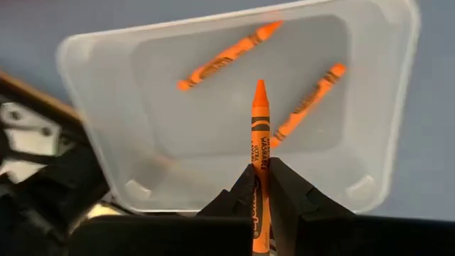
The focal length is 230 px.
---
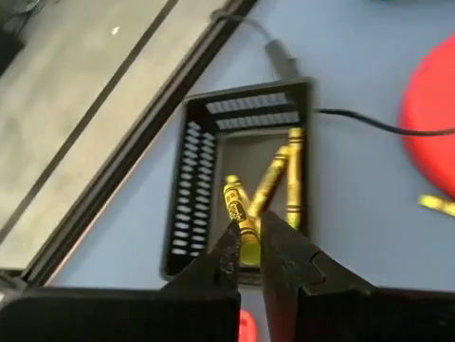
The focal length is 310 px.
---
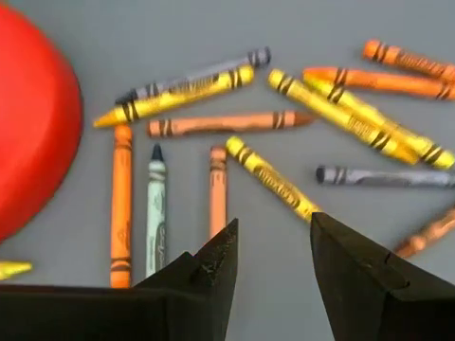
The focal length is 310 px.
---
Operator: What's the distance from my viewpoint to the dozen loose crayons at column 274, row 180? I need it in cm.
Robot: 15.4 centimetres.
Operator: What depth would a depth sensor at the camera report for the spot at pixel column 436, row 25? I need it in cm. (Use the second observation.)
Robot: 26.6 centimetres.
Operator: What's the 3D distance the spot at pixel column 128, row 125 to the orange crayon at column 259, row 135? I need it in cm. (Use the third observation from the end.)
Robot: 13.7 centimetres.
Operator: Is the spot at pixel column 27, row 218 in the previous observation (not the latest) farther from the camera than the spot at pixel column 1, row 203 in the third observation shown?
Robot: Yes.
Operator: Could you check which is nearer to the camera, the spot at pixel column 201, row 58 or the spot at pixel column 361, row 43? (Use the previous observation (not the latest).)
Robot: The spot at pixel column 361, row 43.
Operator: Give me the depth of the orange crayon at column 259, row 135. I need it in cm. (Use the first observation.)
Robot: 9.9 centimetres.
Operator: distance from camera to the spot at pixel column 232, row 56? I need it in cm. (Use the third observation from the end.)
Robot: 17.4 centimetres.
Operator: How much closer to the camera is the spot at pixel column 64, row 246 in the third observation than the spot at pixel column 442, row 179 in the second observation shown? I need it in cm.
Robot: 6.3 centimetres.
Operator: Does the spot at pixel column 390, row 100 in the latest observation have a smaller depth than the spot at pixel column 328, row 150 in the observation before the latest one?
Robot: Yes.
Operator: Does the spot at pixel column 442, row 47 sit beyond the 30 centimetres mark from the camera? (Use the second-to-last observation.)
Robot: No.
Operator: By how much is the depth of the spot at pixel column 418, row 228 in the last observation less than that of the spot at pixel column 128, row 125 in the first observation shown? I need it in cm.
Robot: 4.2 centimetres.
